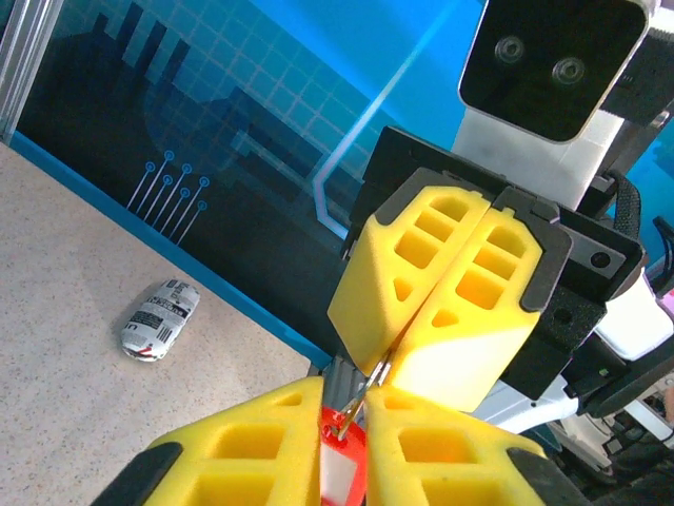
Prompt: how far away is point (166,419) from the camera in this shot
A rough figure will do.
Response: 48cm

Prompt: camera to point (445,105) distance pls
A rough figure will do.
Response: 61cm

Prompt: Which would the camera see as farther away: point (334,62) or point (596,77)?
Response: point (334,62)

